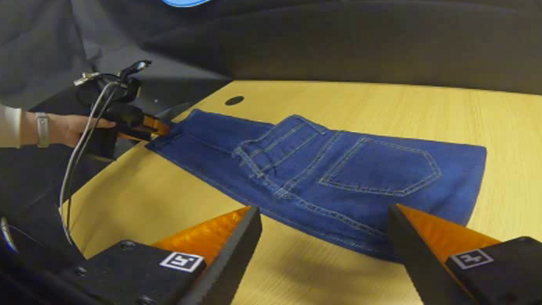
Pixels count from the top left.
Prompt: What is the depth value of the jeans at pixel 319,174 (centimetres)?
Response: 33 cm

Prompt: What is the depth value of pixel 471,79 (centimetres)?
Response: 35 cm

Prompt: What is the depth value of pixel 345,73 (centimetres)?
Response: 51 cm

